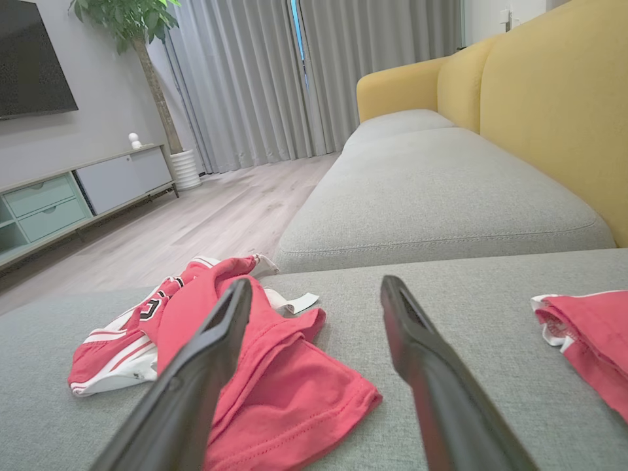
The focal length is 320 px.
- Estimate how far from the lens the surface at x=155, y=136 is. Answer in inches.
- 128.4 in.
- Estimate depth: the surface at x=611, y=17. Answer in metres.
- 0.511 m.
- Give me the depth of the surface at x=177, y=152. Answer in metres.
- 3.226 m.
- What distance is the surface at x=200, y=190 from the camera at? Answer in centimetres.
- 313.7 cm.
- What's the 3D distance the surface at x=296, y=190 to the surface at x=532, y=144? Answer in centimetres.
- 170.7 cm.
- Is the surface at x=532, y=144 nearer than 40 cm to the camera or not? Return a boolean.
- False
